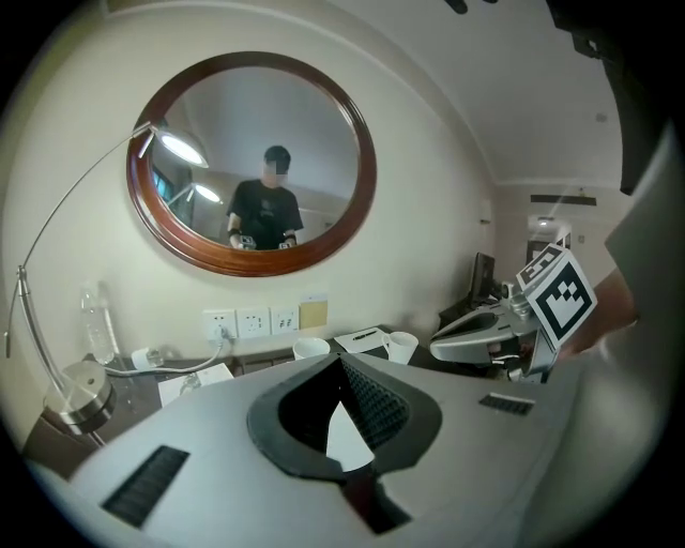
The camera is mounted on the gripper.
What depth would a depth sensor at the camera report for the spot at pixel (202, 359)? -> roughly 34.3 centimeters
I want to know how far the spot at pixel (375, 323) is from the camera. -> roughly 69.8 centimeters
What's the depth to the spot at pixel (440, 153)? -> roughly 87.6 centimeters
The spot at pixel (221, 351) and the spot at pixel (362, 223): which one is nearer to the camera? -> the spot at pixel (221, 351)
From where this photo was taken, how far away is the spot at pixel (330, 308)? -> roughly 56.2 centimeters
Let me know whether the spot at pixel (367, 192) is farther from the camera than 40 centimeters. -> yes
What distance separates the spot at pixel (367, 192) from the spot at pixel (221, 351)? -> roughly 72.5 centimeters
